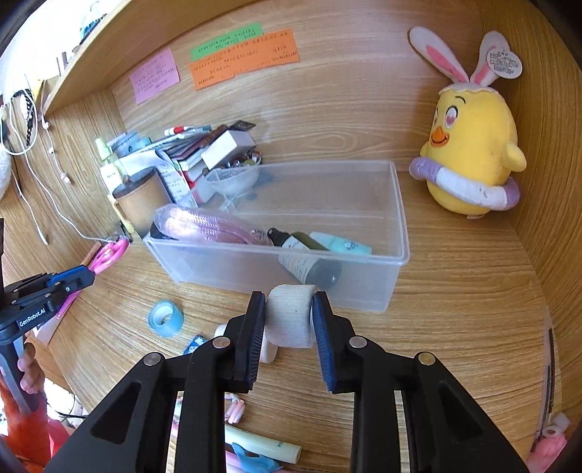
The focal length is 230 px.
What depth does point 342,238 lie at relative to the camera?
24.4cm

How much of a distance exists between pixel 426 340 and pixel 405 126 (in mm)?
322

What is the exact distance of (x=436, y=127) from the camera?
0.746 feet

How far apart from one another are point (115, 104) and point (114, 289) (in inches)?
18.54

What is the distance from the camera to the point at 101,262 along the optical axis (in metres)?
0.194

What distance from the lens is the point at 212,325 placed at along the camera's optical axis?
211mm

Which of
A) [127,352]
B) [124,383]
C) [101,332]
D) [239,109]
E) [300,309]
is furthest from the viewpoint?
[239,109]

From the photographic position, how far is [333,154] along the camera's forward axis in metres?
0.386

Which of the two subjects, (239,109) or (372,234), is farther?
(239,109)

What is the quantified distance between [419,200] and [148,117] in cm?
58.2

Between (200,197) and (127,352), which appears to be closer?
(127,352)

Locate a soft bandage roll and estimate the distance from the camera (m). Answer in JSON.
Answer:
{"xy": [291, 315], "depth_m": 0.108}

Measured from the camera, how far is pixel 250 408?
0.141 meters

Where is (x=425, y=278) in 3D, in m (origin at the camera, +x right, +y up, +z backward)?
(0.136, -0.041, -0.200)

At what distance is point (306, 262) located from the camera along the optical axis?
165 mm

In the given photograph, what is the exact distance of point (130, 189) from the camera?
28.7 centimetres

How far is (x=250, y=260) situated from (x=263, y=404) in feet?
0.392

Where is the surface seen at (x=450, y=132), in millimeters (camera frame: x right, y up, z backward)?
(185, 122, -197)
